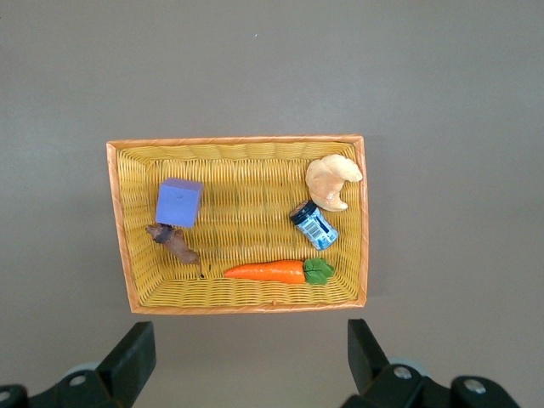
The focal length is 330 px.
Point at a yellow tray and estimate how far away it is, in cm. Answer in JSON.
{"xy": [252, 174], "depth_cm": 56.5}
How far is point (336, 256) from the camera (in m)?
0.583
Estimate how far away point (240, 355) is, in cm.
62.7
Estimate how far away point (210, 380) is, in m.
0.635
